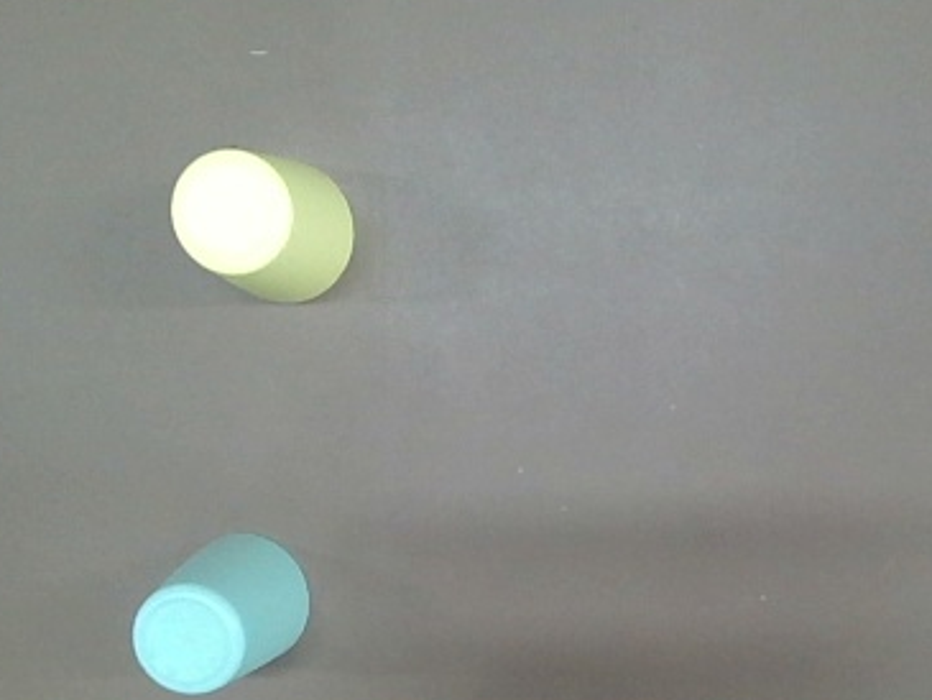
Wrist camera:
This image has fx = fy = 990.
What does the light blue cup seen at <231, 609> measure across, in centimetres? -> 6.6 cm
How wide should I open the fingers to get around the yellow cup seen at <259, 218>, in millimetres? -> 62 mm
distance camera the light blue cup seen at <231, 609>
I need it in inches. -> 19.0 in
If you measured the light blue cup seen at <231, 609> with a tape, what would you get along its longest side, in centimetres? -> 9.8 cm
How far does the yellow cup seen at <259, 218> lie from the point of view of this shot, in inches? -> 17.8 in
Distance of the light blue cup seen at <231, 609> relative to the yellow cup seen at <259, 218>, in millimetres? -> 187 mm
